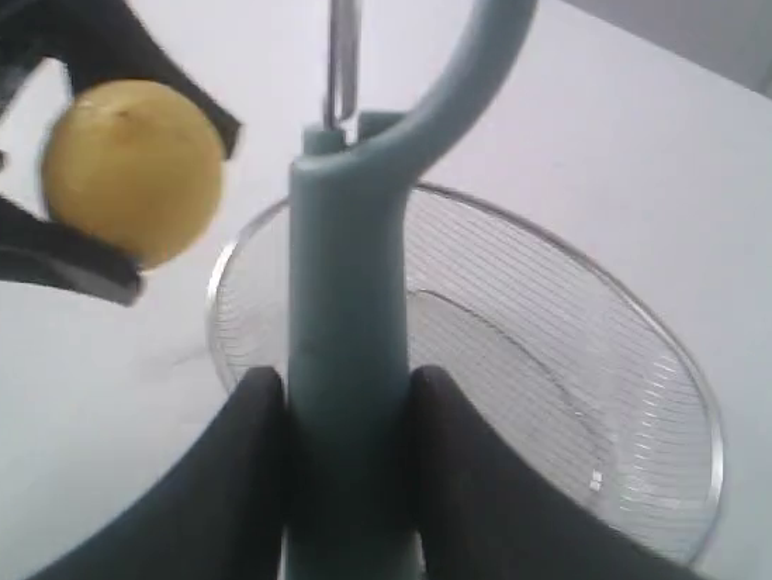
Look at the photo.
Before I do anything, I need to know how wide the lemon is.
[A] 9.8 cm [B] 5.6 cm [C] 3.2 cm [D] 1.8 cm
[B]
Compute the depth of the peeler handle in camera coordinates.
[A] 2.2 cm [B] 21.7 cm [C] 10.1 cm [D] 4.7 cm
[C]
Along the viewing direction, how far away is the lemon?
[A] 21.0 cm [B] 31.6 cm [C] 47.5 cm [D] 71.3 cm
[A]
